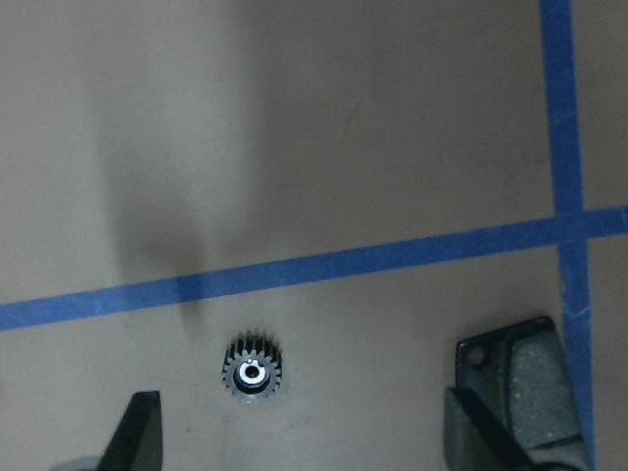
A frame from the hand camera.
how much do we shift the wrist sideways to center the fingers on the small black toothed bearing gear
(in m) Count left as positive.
0.015
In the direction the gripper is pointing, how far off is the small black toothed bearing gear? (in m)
0.036
